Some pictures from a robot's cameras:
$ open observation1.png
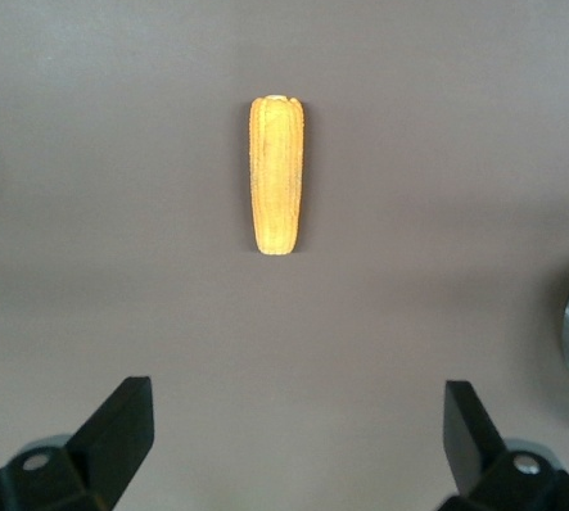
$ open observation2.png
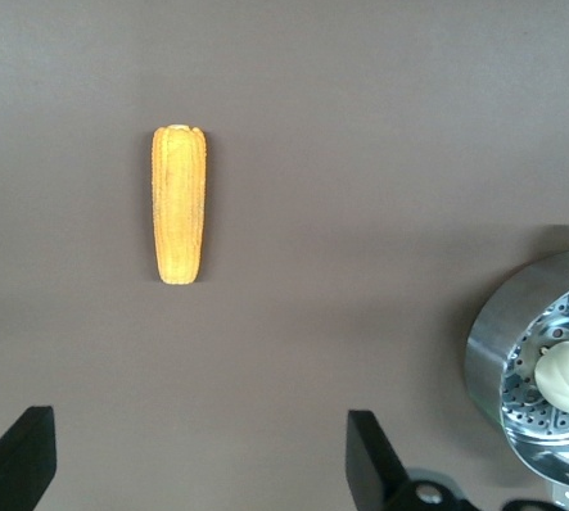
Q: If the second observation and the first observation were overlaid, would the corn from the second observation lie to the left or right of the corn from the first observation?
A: left
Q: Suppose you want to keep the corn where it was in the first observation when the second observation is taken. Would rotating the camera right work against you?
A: yes
